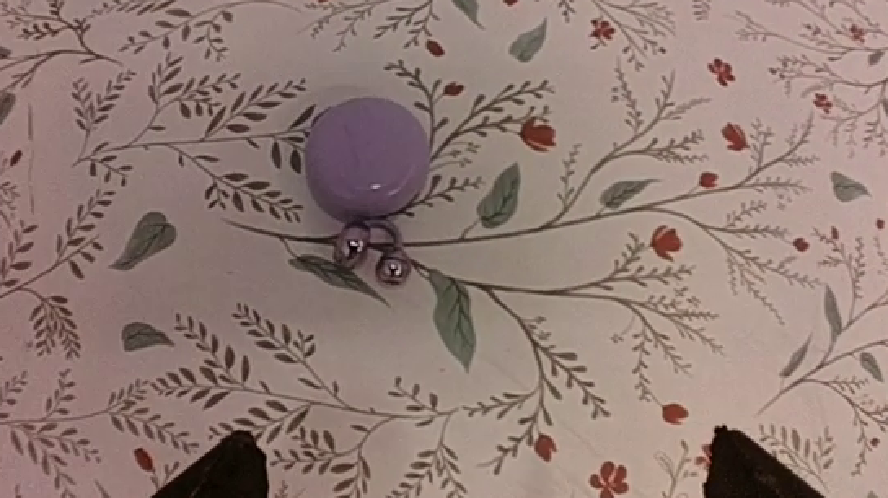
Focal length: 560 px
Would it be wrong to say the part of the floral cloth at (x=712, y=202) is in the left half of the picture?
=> Yes
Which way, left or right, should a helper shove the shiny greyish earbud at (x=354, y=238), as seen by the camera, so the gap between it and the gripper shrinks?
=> Right
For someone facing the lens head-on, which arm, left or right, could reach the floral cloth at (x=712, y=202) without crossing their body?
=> Left
